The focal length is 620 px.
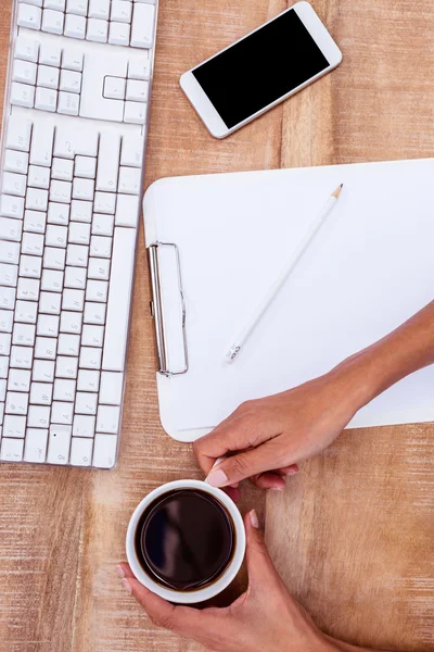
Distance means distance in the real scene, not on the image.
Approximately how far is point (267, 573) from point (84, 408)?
0.85ft

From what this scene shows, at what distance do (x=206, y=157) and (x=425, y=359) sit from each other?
33cm

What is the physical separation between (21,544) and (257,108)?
0.55m

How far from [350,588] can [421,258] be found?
0.38m

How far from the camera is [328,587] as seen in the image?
69cm

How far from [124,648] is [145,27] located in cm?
66

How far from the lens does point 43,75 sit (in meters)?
0.64

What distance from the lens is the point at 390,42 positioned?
73cm

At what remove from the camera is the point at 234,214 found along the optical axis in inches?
27.7

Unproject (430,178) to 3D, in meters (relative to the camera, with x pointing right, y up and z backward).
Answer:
(0.25, 0.17, -0.72)

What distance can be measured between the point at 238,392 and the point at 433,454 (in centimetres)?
23

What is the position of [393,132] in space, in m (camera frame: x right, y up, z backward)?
(0.21, 0.23, -0.72)

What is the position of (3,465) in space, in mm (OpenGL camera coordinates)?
(-229, -150, -667)

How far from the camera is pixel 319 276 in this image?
2.31 feet

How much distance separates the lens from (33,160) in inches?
25.2

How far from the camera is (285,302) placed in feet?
2.30

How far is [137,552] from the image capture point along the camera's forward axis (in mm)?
615

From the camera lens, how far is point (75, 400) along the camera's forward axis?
641mm
